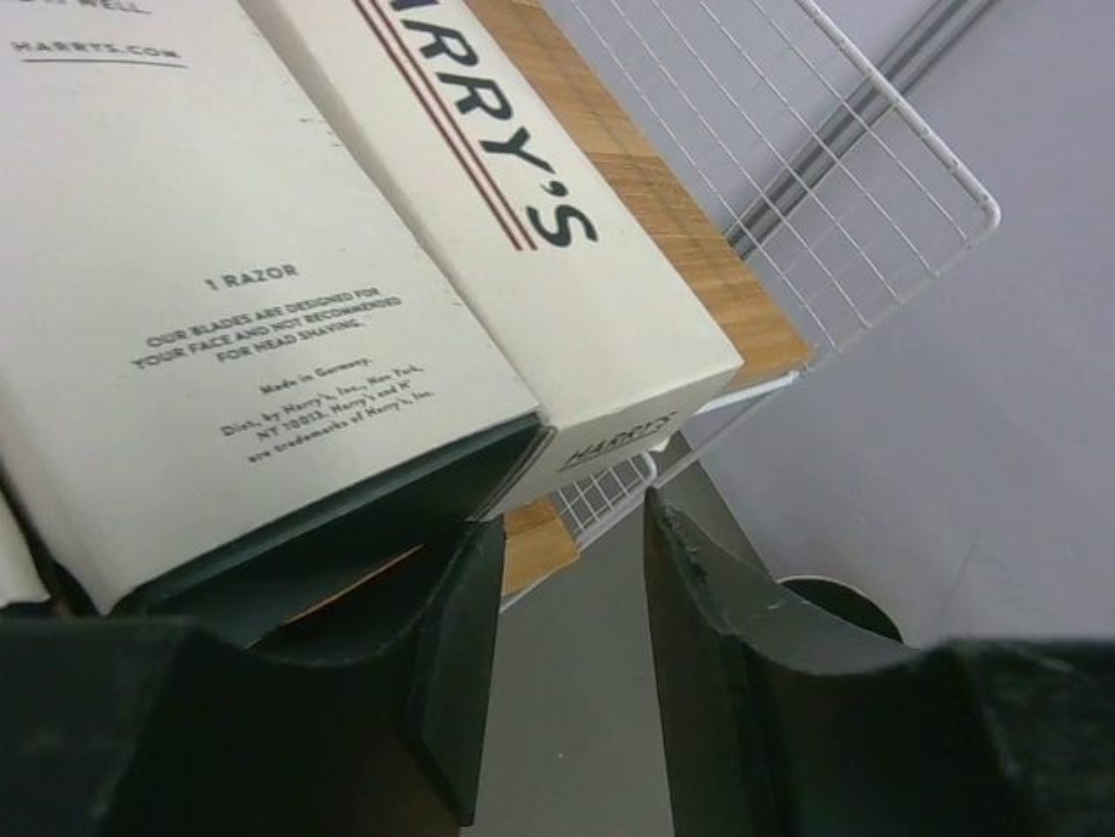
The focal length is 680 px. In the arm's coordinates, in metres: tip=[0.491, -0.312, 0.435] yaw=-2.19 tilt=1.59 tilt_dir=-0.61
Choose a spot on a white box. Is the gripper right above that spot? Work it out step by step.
White box: at (621, 356)
Where the gripper would land: (570, 507)
Error right in the picture: about -0.014 m, after correcting for the viewing angle (in raw pixels, the point is right of the landing spot)
Error up in the picture: about 0.001 m
Picture right, in the arm's axes = (cos(yaw), sin(yaw)) = (cos(-2.19), sin(-2.19)) = (-0.580, -0.814)
Picture up, in the arm's axes = (-sin(yaw), cos(yaw)) = (0.814, -0.580)
Move = error right * picture right + error up * picture up = -0.014 * (-0.580, -0.814) + 0.001 * (0.814, -0.580) = (0.009, 0.011) m
Goal = tip + move = (0.491, -0.312) + (0.009, 0.011) = (0.500, -0.301) m
Distance to move = sqrt(0.009^2 + 0.011^2) = 0.014 m
Lined up (within 0.02 m)? 0.014 < 0.02, so yes
